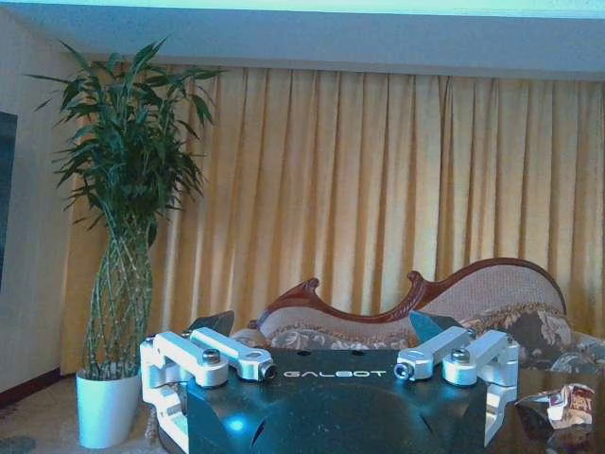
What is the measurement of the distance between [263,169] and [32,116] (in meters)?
1.476

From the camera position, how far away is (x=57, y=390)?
96.72 inches

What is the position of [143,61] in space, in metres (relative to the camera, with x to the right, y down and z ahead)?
(-0.832, -0.873, 1.908)

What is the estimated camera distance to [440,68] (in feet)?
8.294

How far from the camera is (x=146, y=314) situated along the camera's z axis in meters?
2.047

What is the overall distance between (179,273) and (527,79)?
9.319 feet

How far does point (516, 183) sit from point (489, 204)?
246 mm

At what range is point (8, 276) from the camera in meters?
2.203

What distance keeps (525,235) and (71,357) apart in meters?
3.325

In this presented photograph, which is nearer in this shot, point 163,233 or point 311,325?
point 311,325

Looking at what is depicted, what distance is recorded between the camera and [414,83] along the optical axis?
264.9 centimetres

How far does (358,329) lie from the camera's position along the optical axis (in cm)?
194.6

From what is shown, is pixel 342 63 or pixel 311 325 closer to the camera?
pixel 311 325

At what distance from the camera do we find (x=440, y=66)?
97.32 inches

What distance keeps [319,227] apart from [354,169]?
18.84 inches

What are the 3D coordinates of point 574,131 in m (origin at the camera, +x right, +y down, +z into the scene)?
(1.891, -0.695, 2.589)

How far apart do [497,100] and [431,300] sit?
5.250 feet

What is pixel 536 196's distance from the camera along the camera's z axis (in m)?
2.576

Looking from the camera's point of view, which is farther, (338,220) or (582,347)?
(338,220)

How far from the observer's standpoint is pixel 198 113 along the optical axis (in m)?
2.328

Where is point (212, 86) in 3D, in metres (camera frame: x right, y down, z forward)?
(-0.674, -1.056, 2.711)
